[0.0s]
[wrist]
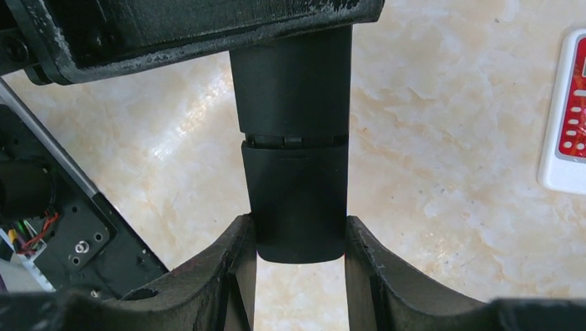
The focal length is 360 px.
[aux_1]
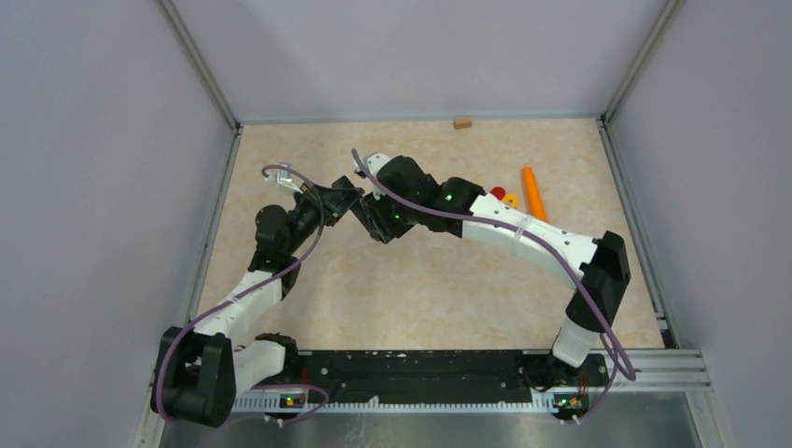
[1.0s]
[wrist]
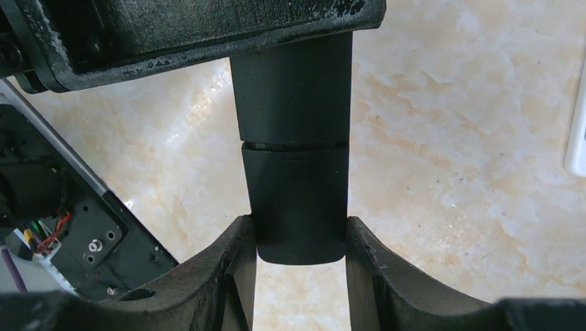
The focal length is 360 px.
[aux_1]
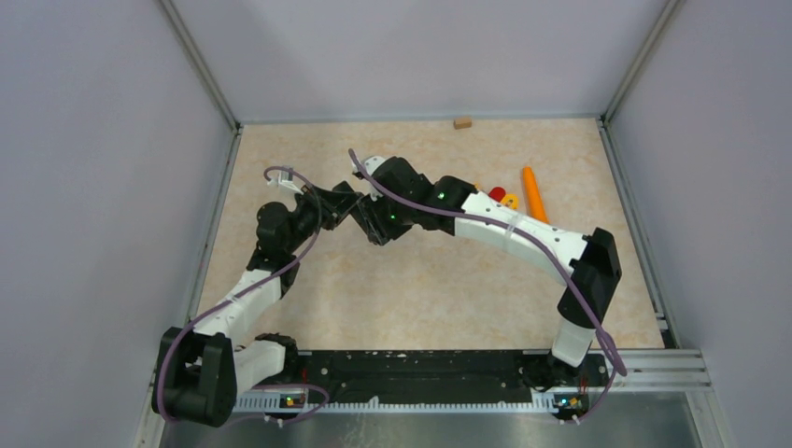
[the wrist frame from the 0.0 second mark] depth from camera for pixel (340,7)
9.0 cm

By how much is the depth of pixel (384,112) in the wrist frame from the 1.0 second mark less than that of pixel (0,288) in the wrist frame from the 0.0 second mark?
9.8 cm

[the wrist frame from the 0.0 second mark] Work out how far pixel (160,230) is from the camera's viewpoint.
38.7 cm

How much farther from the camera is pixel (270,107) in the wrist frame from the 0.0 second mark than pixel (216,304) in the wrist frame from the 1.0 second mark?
4.1 cm

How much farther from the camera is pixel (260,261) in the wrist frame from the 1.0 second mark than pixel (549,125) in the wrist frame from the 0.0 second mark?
7.2 cm

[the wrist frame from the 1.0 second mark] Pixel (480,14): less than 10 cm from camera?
no

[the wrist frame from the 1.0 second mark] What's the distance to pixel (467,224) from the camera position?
30.8 cm

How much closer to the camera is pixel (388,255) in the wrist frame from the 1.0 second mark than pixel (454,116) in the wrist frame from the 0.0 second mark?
21.9 cm

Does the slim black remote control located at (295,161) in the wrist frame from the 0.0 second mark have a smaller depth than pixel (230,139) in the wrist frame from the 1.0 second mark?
yes

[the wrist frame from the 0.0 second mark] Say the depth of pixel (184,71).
36.8 cm

